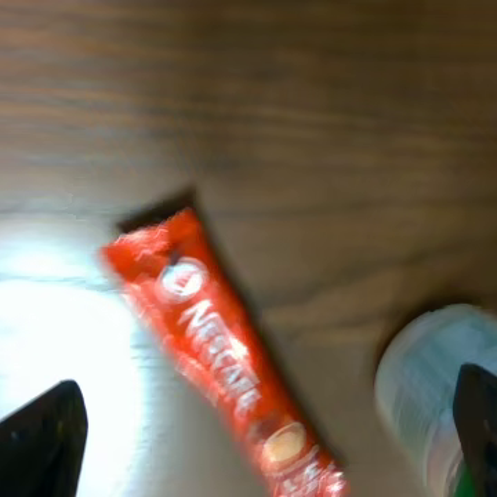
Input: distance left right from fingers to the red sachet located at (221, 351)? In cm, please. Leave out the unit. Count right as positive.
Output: -1.4
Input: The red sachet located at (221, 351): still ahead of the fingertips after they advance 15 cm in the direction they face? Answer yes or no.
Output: No
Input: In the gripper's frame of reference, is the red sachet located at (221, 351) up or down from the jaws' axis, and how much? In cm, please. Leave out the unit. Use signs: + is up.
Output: -3.5
